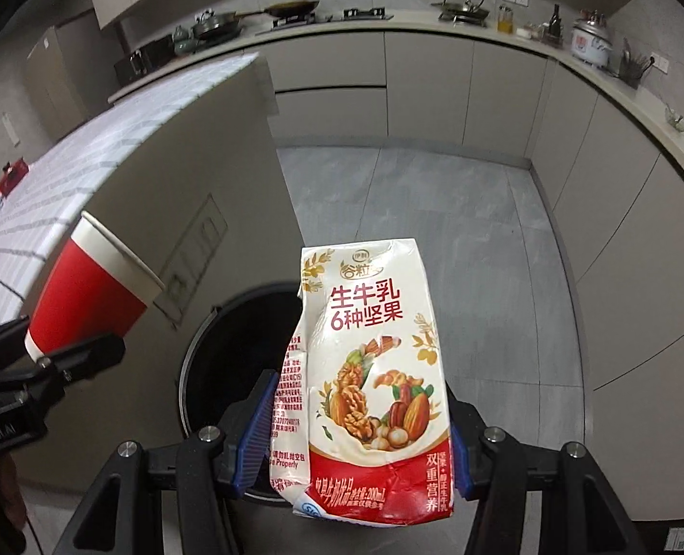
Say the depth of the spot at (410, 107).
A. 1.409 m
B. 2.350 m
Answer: A
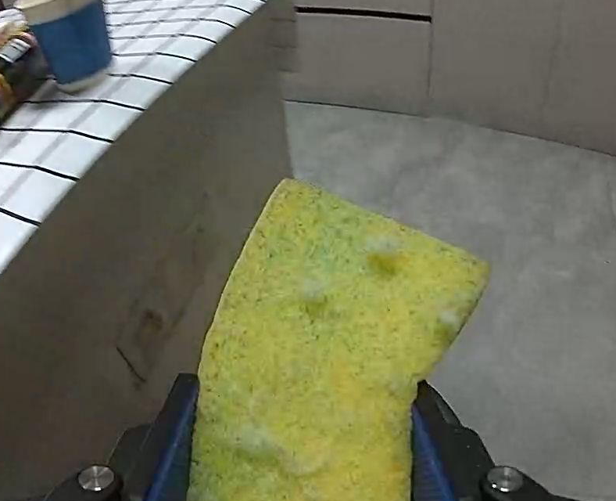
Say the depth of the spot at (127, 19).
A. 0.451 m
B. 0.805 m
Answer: A
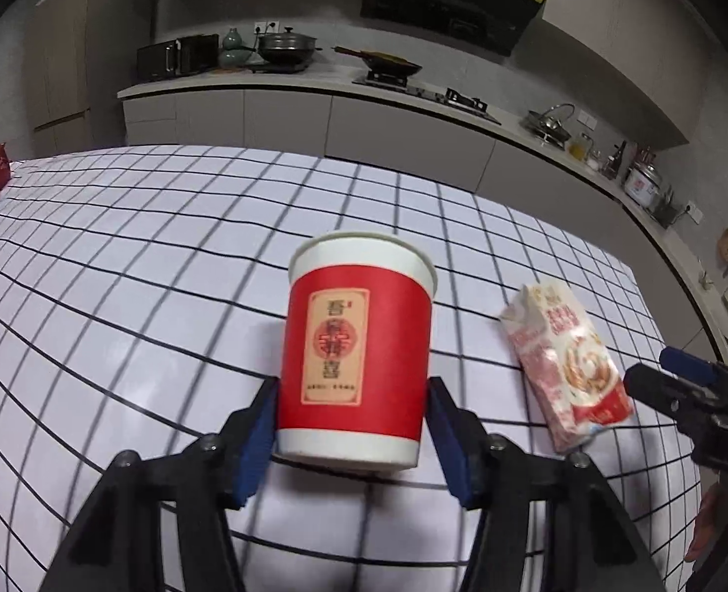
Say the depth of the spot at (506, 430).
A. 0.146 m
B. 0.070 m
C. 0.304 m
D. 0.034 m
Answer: A
